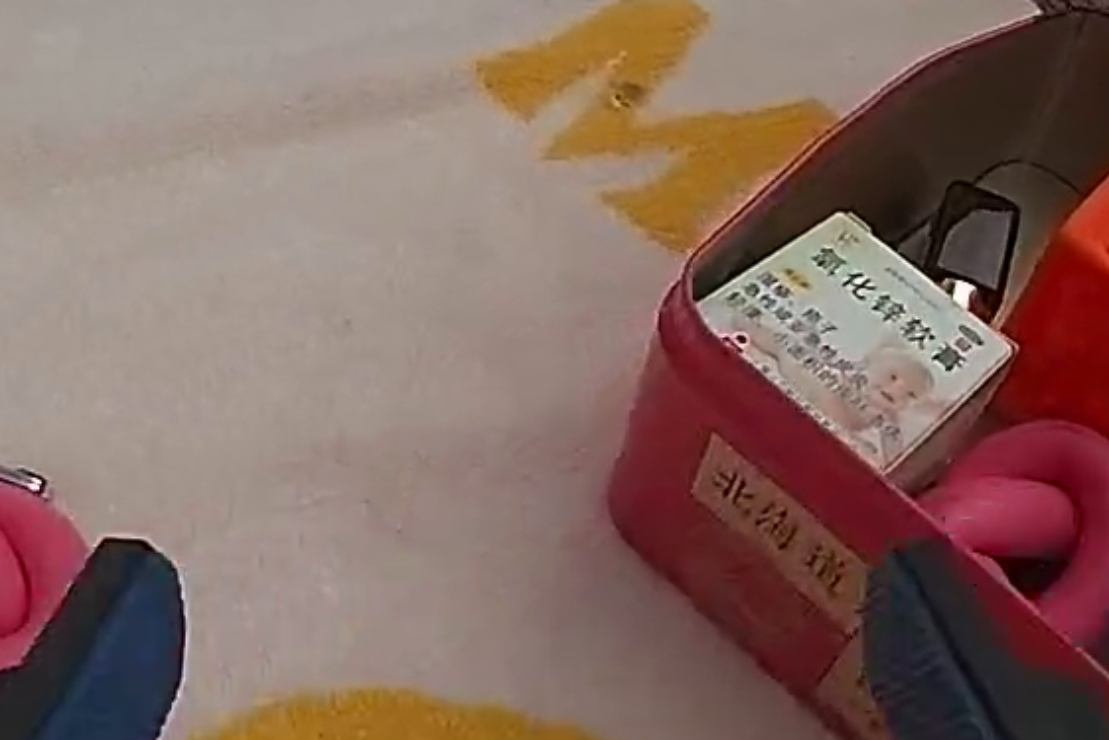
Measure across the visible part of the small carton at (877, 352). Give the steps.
Real span ≈ 4.7 cm
Opposite edges: (765, 259), (965, 426)
Span in pixels = √((965 − 765)² + (426 − 259)²) = 261 px
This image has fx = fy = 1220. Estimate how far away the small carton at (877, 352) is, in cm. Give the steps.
Distance from the camera = focal length × real span ÷ span in pixels = 1220 × 4.7 ÷ 261 = 22.0 cm
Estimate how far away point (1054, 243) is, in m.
0.23
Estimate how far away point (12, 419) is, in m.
0.23
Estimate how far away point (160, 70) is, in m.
0.31
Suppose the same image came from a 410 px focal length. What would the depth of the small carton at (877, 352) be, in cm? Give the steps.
Distance from the camera = focal length × real span ÷ span in pixels = 410 × 4.7 ÷ 261 = 7.4 cm
